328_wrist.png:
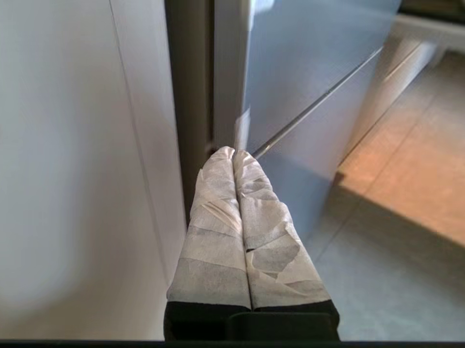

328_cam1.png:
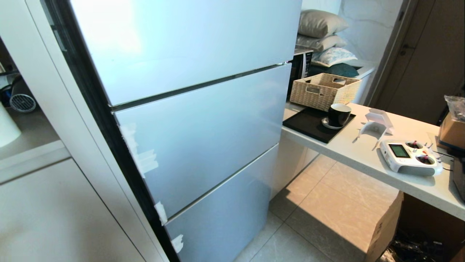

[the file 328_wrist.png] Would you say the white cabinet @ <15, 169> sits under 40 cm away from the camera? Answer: yes
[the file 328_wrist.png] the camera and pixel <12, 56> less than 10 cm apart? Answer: no
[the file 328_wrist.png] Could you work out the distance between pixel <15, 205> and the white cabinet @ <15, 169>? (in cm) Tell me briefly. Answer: About 4.0 cm.
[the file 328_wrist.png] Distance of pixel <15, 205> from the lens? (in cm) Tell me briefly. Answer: Approximately 29.2 cm.
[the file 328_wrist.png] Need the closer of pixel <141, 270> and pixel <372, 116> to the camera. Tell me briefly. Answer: The nearer one is pixel <141, 270>.
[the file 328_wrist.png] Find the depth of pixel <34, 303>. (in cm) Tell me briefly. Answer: Close to 37.1 cm.
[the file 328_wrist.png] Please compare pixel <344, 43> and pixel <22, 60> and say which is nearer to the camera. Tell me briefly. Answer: I'd say pixel <22, 60>.
